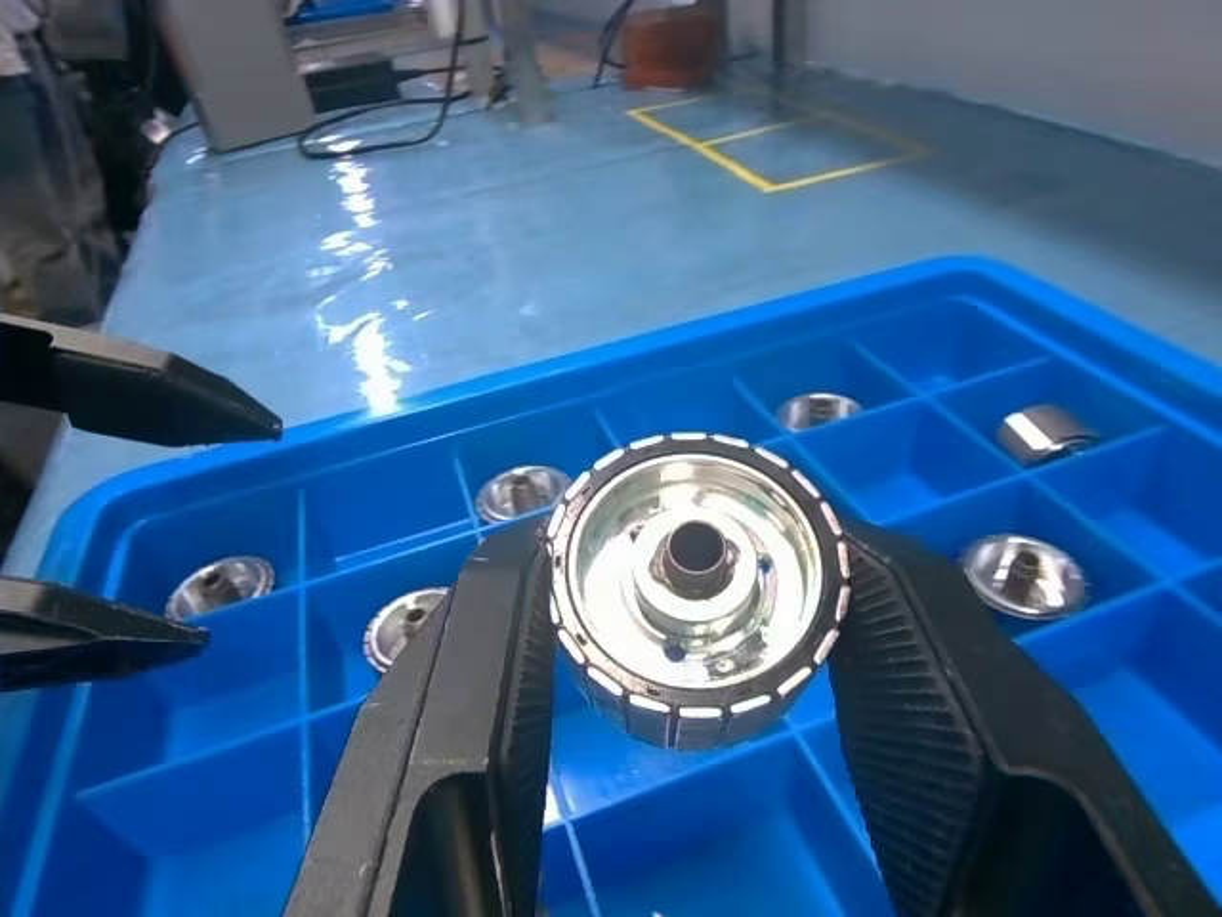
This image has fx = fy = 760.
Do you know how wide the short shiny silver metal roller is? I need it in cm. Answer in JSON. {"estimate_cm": 3.3}
